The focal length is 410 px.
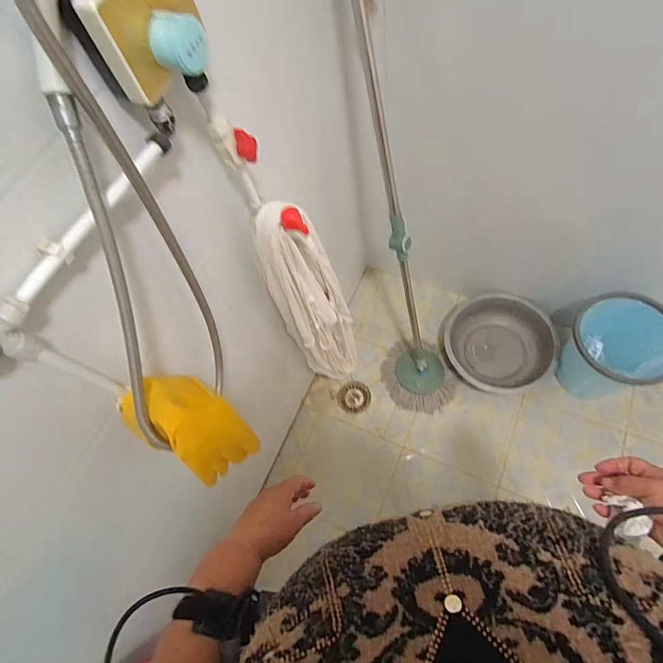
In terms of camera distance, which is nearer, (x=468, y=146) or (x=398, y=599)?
(x=398, y=599)

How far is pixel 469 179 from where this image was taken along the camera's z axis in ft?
4.361

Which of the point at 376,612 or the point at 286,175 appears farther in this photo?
the point at 286,175

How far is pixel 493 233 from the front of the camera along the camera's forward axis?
4.571ft

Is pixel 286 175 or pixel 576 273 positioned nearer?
pixel 286 175

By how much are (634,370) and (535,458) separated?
0.362 meters

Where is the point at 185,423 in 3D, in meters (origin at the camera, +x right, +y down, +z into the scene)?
(-0.189, 0.120, 0.526)

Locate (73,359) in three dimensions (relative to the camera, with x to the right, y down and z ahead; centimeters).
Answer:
(-31.5, 3.5, 49.5)

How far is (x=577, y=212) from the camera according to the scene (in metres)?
1.264

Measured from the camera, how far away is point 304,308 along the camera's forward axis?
32.67 inches

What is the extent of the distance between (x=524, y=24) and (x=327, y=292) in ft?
2.846

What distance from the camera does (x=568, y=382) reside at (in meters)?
1.273

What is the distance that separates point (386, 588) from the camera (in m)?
0.245

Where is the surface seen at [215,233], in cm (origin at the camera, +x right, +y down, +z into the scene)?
(-19.0, -16.0, 66.1)

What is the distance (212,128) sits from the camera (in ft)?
1.777

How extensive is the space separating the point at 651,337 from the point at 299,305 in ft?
3.155

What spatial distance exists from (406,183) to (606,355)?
2.676 feet

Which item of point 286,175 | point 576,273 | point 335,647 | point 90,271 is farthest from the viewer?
point 576,273

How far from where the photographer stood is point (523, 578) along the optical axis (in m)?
0.231

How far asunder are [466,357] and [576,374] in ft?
1.078

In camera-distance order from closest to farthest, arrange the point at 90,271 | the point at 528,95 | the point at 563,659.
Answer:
1. the point at 563,659
2. the point at 90,271
3. the point at 528,95

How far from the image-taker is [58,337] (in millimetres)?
471

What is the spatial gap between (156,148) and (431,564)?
48.8 cm
